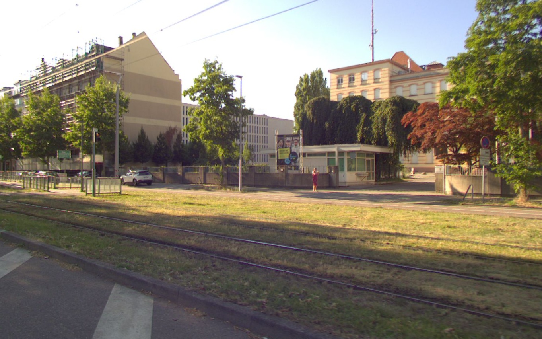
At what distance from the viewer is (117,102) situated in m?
41.9

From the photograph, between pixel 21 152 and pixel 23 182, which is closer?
pixel 23 182

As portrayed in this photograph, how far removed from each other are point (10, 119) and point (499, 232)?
5823 cm

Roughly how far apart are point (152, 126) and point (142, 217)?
4882 centimetres

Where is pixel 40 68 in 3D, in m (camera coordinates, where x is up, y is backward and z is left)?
(16.44, -61.82, 38.54)

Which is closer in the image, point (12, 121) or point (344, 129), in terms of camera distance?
point (344, 129)

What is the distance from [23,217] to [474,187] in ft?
77.2

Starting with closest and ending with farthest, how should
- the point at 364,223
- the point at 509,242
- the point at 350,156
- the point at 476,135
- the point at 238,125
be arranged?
the point at 509,242 < the point at 364,223 < the point at 476,135 < the point at 238,125 < the point at 350,156

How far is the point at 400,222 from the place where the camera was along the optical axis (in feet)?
39.5

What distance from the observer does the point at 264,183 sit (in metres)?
34.2

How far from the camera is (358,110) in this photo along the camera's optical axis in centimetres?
3815

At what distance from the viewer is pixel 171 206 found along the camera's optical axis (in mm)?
15856

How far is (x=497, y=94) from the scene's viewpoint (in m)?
18.8

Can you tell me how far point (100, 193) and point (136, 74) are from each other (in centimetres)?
3863

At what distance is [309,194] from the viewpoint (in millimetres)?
28219

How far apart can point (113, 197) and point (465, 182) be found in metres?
20.3

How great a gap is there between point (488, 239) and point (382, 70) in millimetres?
74755

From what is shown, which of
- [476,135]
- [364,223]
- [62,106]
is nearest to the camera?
[364,223]

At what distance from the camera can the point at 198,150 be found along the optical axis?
61818mm

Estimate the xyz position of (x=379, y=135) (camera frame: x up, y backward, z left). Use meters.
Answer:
(2.88, -35.95, -9.33)

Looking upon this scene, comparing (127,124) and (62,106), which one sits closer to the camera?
(127,124)

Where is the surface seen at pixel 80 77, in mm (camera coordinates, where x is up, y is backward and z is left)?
(12668, -53199, 26982)

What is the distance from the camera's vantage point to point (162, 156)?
5555 centimetres
